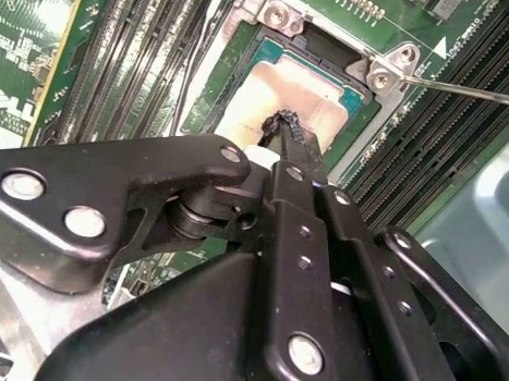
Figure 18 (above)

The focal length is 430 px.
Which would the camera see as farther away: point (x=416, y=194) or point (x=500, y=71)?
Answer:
point (x=416, y=194)
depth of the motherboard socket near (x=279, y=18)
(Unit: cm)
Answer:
15.1 cm.
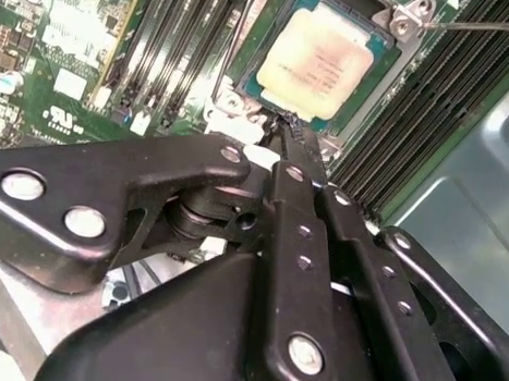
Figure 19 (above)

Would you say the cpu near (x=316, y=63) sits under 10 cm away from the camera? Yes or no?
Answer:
No
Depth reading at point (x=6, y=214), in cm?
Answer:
Looks like 6.6 cm.
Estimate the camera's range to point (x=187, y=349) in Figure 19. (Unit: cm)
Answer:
It's roughly 6.5 cm from the lens.
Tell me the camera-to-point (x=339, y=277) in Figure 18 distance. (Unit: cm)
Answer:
Estimated at 10.5 cm.
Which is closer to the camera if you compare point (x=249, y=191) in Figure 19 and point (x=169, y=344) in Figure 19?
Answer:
I'd say point (x=169, y=344) in Figure 19.
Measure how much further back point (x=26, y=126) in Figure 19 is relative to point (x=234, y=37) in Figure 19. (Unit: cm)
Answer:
Close to 4.8 cm.
